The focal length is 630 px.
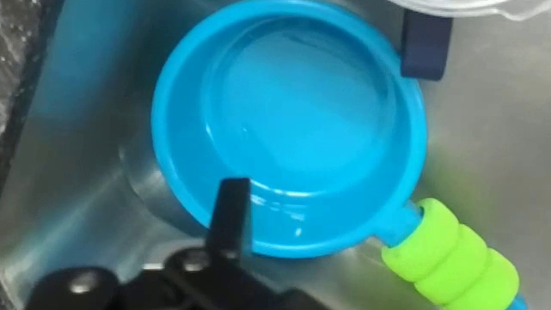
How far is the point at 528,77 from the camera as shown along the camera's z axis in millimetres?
287

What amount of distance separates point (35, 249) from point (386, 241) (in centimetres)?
14.2

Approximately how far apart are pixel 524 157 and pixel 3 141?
232 mm

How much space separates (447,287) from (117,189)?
0.155 metres

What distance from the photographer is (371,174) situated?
0.977ft

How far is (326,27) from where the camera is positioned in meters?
0.281

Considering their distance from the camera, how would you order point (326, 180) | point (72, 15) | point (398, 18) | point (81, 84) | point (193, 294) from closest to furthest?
point (193, 294)
point (72, 15)
point (81, 84)
point (398, 18)
point (326, 180)

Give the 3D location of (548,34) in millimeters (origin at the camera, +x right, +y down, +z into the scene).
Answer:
(124, -55, 278)

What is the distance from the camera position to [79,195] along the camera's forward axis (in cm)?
26.6

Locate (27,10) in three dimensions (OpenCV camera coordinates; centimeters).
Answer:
(-6.5, -3.8, 16.8)

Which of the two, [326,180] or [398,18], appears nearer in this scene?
[398,18]

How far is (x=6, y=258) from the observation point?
0.221 metres

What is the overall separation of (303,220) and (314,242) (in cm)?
1.8

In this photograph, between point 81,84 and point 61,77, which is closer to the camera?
point 61,77

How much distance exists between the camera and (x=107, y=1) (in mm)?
212

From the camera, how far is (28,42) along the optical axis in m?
0.172

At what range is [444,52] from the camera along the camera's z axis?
0.669 feet
